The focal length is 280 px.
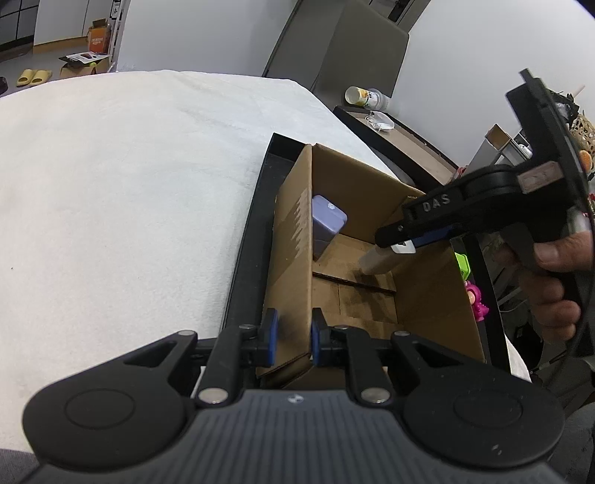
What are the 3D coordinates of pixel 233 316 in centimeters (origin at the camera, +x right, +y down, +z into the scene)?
(-5.0, 5.5, 21.6)

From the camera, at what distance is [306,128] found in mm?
507

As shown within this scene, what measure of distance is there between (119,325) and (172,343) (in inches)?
5.30

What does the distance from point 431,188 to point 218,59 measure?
140.7 cm

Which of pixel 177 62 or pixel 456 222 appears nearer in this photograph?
pixel 456 222

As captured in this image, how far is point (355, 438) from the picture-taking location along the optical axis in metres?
0.044

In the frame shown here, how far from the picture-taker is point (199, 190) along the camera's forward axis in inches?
11.68

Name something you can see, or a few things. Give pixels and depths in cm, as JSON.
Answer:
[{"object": "white cloth", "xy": [129, 186], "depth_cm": 25.8}]

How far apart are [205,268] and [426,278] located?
0.217 meters

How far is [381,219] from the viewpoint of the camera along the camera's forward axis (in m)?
0.313

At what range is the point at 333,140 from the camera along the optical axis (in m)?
0.518

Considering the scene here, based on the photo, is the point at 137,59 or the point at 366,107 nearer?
the point at 366,107

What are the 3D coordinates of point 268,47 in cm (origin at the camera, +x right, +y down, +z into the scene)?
(-16.8, -123.6, 136.1)

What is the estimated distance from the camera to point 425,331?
9.50 inches

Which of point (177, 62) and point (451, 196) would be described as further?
point (177, 62)

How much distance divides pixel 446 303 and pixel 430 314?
0.071ft

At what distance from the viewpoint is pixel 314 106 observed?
23.65 inches

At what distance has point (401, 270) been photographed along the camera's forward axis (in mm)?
303
